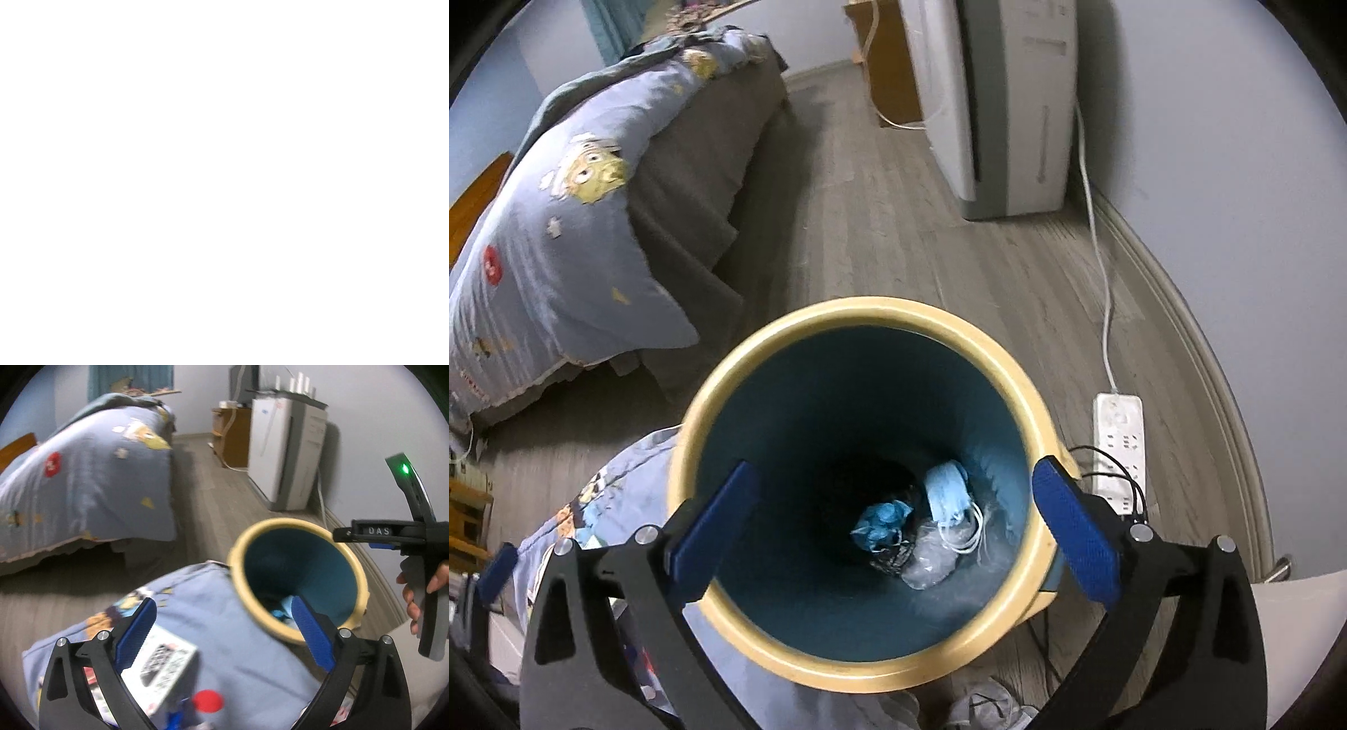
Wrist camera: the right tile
The crumpled blue wad at column 882, row 520 from the light-blue face mask at column 946, row 492, distance in cm?
8.2 cm

What does the light-blue face mask at column 946, row 492 measure across in cm?
4.9 cm

Range to the white power strip at column 1120, row 438 in cm?
38.0 cm

Quick one: depth of the light-blue face mask at column 946, row 492 in cm?
38.0 cm

Give the depth of the crumpled blue wad at column 882, row 520 relative to the camera. Answer in cm.
35.2 cm

